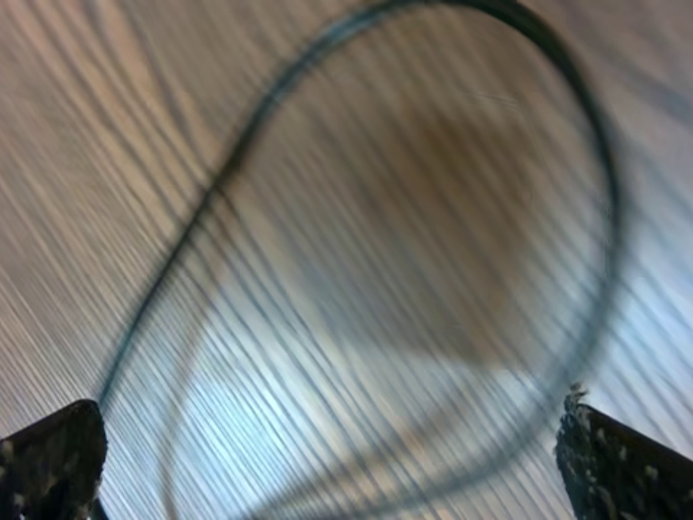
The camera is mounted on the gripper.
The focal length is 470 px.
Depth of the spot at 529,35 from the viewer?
0.131 metres.
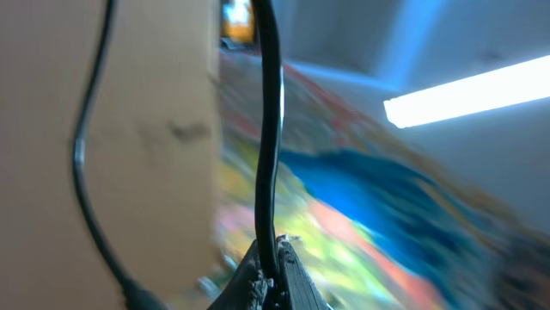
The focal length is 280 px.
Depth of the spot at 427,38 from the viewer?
1.592 metres.
